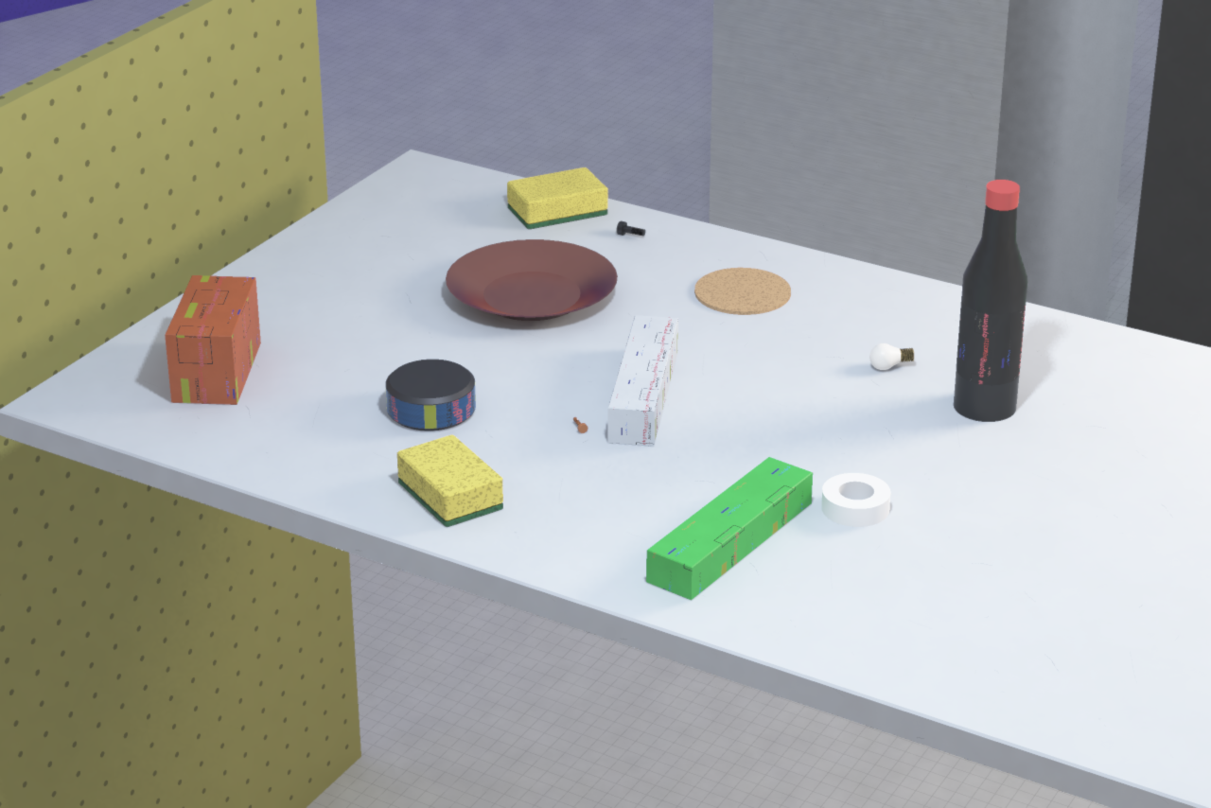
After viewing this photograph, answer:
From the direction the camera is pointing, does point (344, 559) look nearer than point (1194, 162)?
Yes

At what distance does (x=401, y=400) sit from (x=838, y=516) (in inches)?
17.00

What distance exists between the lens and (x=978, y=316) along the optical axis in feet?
7.819

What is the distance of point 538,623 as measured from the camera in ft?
12.441

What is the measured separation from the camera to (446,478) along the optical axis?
2281 mm

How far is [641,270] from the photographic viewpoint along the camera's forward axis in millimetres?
2711

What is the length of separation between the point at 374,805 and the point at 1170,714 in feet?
5.272

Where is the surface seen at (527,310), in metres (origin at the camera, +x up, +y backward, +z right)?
(0.095, -2.623, -0.080)

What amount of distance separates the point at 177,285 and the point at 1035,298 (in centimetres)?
178.3

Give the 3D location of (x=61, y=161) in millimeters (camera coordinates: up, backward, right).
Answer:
(250, -2649, -561)

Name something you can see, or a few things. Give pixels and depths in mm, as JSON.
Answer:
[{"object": "plate", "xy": [531, 278], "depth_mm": 2686}, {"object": "box", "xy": [213, 340], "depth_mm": 2429}]

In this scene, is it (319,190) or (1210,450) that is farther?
(319,190)

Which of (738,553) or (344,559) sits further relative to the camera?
(344,559)

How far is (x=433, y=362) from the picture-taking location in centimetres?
246.3

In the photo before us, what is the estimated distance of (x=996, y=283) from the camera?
2364 mm

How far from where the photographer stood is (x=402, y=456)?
2.316m

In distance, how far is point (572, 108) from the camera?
545.3cm

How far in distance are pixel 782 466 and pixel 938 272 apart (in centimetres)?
177.1
